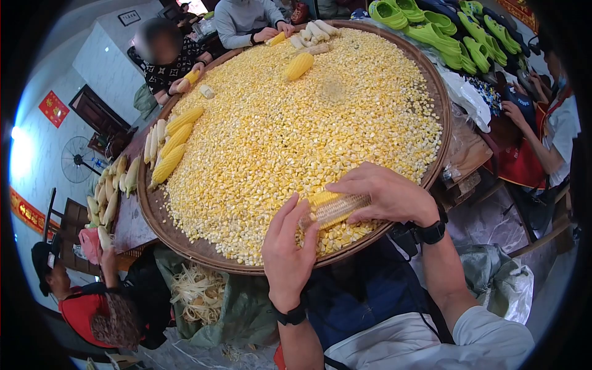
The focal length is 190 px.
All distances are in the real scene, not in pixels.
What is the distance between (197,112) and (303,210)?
62.8 cm

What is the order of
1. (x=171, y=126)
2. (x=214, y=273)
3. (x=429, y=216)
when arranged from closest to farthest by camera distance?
(x=429, y=216) → (x=171, y=126) → (x=214, y=273)

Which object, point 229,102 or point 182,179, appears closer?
point 182,179

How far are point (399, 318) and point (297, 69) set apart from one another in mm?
785

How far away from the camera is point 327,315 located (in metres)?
0.407

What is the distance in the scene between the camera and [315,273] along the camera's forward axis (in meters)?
0.576

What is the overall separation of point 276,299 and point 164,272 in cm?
70.2

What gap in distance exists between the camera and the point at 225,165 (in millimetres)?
509

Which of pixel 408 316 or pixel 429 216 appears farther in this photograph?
pixel 408 316

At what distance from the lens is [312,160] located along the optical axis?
428mm

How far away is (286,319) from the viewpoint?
0.808 feet

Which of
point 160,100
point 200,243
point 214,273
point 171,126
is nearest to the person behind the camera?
point 200,243

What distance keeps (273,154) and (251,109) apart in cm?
20.6

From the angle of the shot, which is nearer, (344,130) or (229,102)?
(344,130)

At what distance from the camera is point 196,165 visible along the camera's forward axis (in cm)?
54.2

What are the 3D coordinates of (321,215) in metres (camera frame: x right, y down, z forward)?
(0.042, 0.062, 0.330)

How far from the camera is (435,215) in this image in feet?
0.756

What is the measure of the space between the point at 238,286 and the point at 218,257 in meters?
0.246

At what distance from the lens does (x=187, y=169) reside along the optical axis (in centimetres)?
55.5

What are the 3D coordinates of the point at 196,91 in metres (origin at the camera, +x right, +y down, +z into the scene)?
(-0.511, -0.456, 0.785)

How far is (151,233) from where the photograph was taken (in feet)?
1.780

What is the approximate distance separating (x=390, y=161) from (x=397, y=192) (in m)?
0.151

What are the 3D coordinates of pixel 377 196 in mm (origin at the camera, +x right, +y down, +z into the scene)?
(122, 24, 268)
